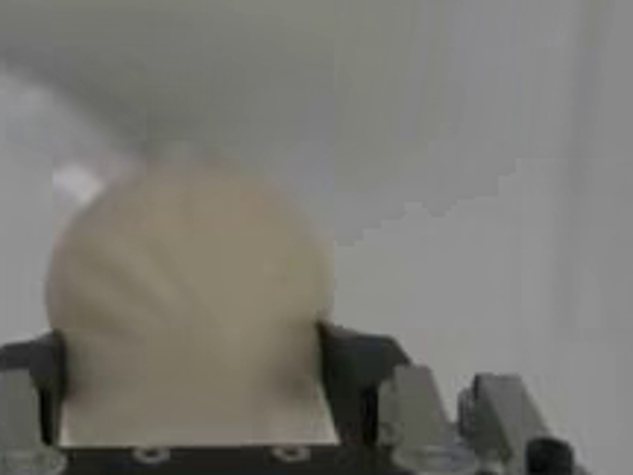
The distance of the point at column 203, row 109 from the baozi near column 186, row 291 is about 9 inches.
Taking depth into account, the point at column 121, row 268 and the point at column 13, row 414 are 2 inches apart.
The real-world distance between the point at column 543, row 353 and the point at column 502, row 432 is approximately 15 inches.
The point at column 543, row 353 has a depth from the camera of 22 inches.
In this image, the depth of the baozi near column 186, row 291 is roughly 9 inches.
